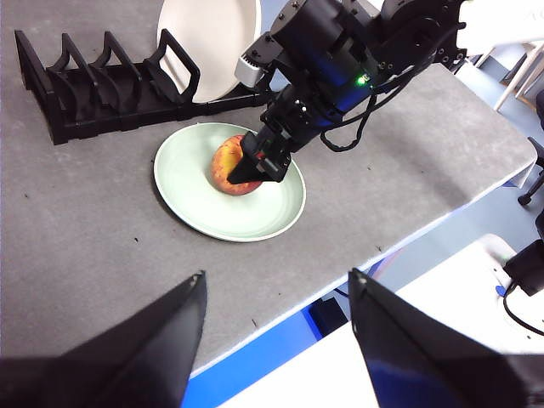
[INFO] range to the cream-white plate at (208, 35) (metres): 0.565
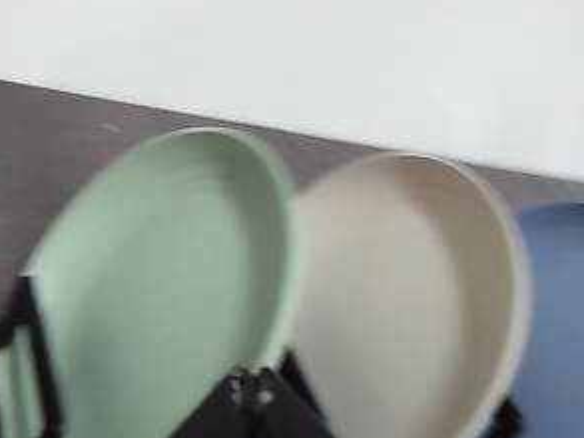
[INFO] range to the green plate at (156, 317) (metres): 0.451
